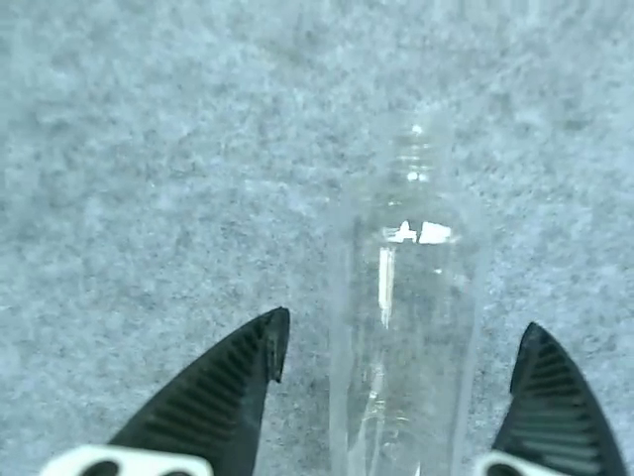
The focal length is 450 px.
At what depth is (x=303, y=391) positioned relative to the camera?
0.521 ft

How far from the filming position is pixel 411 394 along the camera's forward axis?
15.9cm

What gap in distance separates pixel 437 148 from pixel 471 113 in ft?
0.042

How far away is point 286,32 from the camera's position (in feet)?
0.389

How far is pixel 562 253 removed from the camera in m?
0.140

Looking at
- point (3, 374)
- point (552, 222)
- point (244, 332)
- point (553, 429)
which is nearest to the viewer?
point (553, 429)

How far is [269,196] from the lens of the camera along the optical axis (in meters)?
0.134

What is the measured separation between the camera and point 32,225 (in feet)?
0.451

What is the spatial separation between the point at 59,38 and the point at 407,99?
0.312 ft

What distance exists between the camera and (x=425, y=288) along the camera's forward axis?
0.144 meters

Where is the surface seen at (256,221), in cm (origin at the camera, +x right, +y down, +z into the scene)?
(-2.2, -0.5, 13.7)

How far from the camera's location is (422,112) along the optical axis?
125 mm

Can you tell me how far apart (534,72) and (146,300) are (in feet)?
0.443

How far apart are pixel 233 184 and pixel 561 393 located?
0.322 feet

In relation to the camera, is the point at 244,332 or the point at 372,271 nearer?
the point at 244,332

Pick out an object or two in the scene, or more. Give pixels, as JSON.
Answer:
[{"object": "capless clear bottle", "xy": [412, 268]}]

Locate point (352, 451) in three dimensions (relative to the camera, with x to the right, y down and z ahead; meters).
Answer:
(0.009, 0.080, 0.169)

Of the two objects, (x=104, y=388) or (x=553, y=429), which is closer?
(x=553, y=429)
